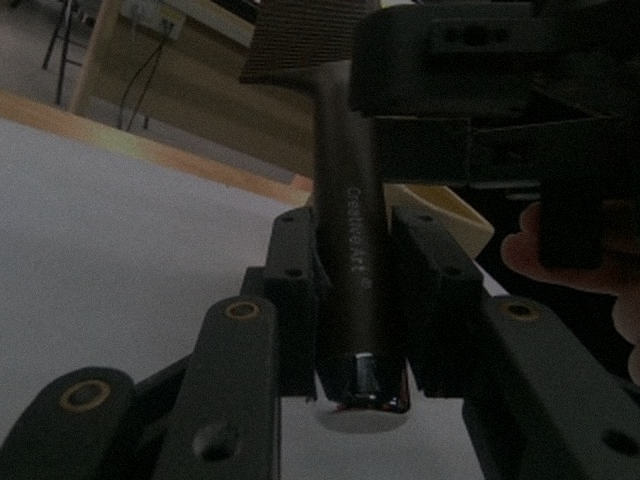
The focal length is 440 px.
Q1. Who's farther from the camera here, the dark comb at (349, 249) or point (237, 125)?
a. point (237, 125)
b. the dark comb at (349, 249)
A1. a.

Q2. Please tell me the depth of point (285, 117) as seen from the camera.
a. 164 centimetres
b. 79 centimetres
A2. a.

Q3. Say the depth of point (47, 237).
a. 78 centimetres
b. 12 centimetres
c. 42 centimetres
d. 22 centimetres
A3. d.

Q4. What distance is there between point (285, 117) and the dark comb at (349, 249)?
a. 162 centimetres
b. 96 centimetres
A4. a.

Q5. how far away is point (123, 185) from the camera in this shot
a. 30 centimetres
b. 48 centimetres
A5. a.

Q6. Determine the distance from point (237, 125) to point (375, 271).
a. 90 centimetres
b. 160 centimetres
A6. b.

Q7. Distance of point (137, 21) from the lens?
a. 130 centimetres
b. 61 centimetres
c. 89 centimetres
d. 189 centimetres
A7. a.

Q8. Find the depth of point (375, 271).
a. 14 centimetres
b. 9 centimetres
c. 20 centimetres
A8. b.

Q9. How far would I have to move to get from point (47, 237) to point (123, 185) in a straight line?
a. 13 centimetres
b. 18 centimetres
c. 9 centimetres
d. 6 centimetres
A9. c.

